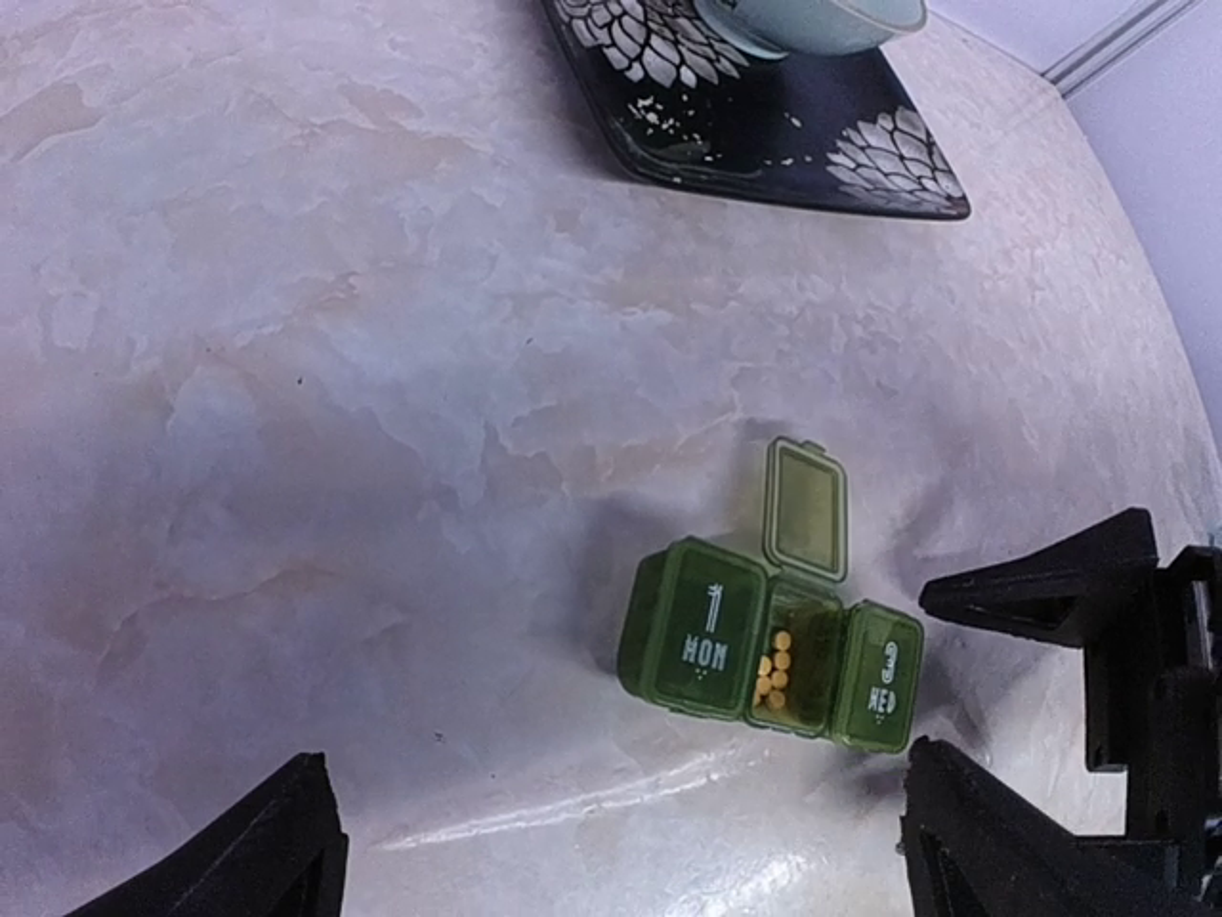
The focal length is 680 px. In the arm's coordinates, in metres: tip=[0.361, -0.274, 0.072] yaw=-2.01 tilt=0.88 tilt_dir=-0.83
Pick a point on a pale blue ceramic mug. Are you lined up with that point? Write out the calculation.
Pale blue ceramic mug: pixel (766, 29)
Where the gripper would land if lowered straight down: (508, 755)
Offset right in the picture ≈ 0.079 m
Offset up in the picture ≈ 0.253 m
Picture right, in the arm's axes = (cos(yaw), sin(yaw)) = (cos(-2.01), sin(-2.01)) = (-0.425, -0.905)
Picture up, in the arm's axes = (-sin(yaw), cos(yaw)) = (0.905, -0.425)
Move = offset right · picture right + offset up · picture up = 0.079 · (-0.425, -0.905) + 0.253 · (0.905, -0.425) = (0.195, -0.179) m
New position = tip + move = (0.361, -0.274) + (0.195, -0.179) = (0.556, -0.453) m
Distance to move = √(0.195² + (-0.179)²) = 0.265 m
Lined up (within 0.02 m)? 0.265 ≥ 0.02, so no
